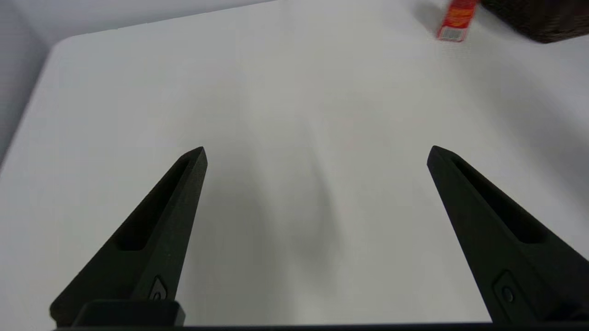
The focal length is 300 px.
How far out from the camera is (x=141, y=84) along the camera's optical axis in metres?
0.396

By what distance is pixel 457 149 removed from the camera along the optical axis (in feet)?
1.009

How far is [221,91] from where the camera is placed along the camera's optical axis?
0.379 meters

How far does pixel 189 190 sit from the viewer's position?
10.4 centimetres

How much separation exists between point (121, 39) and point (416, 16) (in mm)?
462

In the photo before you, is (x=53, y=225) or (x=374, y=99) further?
(x=374, y=99)

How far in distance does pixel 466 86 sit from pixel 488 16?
0.173m

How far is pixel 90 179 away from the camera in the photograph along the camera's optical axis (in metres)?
0.312

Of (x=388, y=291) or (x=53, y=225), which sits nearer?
(x=388, y=291)

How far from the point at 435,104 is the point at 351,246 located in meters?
0.204

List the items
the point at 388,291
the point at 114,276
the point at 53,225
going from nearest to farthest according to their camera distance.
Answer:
the point at 114,276 < the point at 388,291 < the point at 53,225

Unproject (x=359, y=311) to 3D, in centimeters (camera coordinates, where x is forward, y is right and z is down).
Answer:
(22.5, 4.6, 10.9)

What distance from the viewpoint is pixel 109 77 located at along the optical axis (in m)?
0.409

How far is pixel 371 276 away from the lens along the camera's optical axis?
240 mm

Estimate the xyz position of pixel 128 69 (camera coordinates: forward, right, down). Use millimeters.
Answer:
(416, -241, -141)

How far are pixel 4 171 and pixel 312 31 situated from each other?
1.382 feet

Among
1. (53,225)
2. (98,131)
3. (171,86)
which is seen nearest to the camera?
(53,225)

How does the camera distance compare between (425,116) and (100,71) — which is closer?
(425,116)

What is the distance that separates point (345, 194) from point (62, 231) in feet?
0.890

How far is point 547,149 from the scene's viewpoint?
30.1 cm

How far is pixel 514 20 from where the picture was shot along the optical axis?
0.413 meters

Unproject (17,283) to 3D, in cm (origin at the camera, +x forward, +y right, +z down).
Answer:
(25.3, -24.1, 9.8)

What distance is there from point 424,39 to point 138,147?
1.322ft
